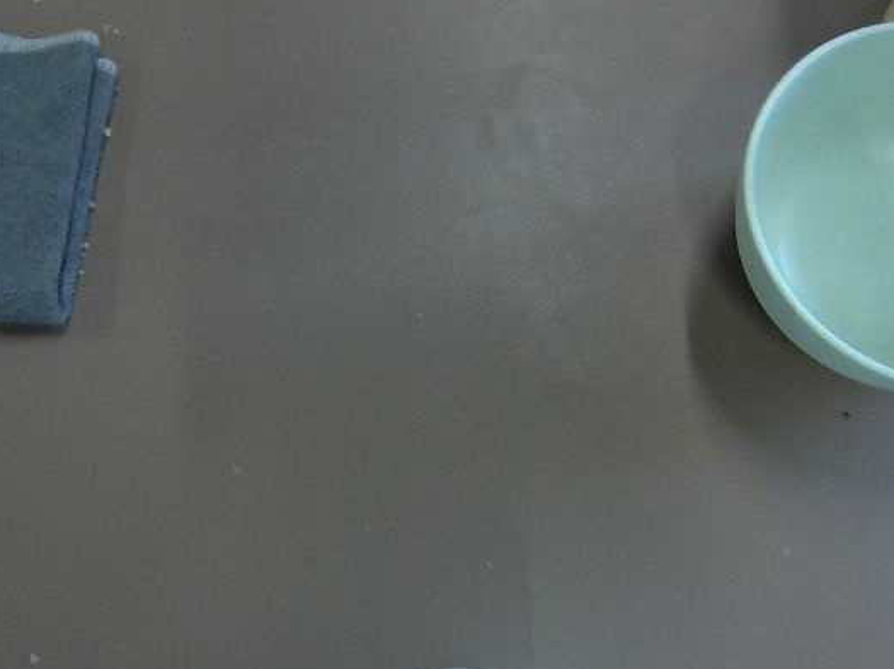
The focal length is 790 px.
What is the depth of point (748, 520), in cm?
29.6
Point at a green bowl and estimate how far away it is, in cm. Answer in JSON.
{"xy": [867, 198], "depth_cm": 31.2}
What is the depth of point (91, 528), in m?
0.30
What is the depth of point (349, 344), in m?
0.31
